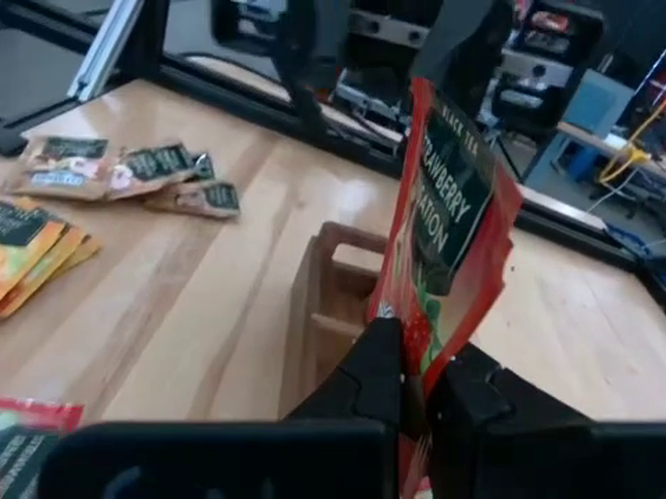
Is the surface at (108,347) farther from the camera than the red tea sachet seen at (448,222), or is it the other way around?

surface at (108,347)

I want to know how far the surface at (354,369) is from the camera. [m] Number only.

0.074

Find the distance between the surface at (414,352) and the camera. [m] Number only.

0.086

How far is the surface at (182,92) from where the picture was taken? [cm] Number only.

56.3

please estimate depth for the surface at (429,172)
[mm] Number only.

93

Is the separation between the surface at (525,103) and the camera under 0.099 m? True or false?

False.

